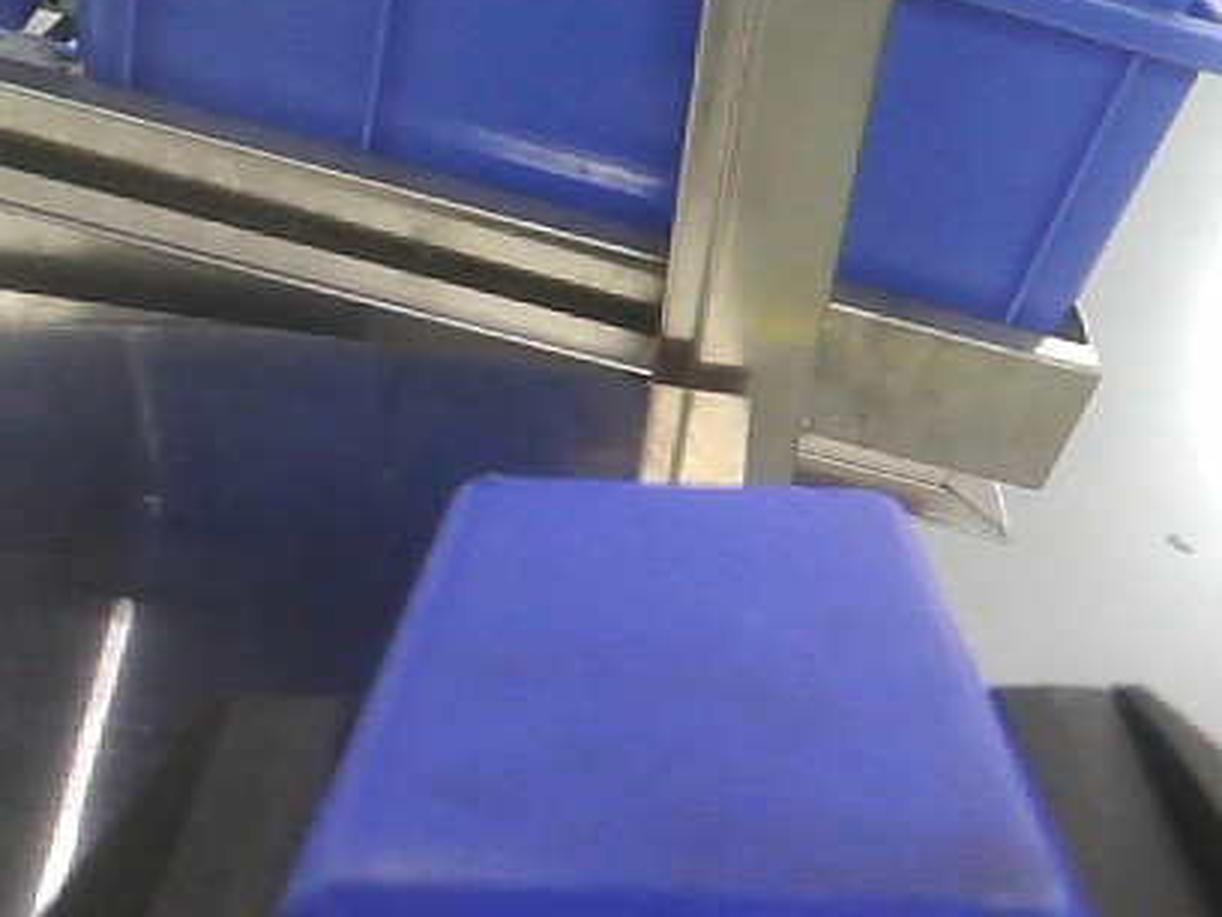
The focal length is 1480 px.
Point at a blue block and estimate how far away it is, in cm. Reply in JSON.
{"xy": [681, 864], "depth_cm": 8.4}
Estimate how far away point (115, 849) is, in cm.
8.9
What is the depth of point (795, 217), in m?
0.547
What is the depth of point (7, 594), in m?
0.440
